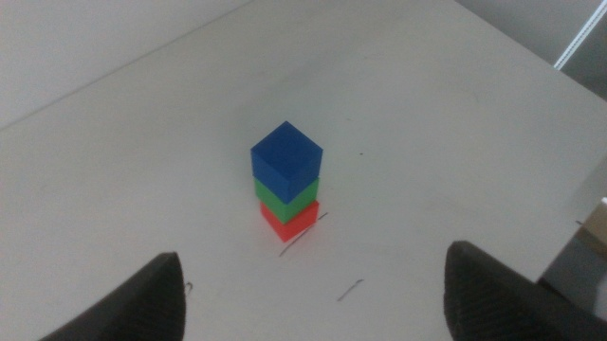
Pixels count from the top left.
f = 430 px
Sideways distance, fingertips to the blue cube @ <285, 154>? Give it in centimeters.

left: 2.0

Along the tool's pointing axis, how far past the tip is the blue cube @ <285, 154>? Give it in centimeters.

27.6

